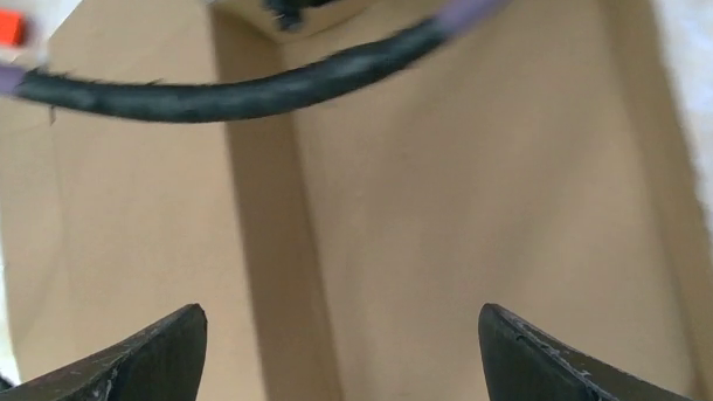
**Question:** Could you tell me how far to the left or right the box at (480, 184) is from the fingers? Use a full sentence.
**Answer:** Measured sideways from the fingers, the position of the box at (480, 184) is 71 millimeters right.

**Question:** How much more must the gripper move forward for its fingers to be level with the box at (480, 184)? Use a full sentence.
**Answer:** Counting only the direction the gripper points, the box at (480, 184) is ahead of the jaw tips by 118 millimeters.

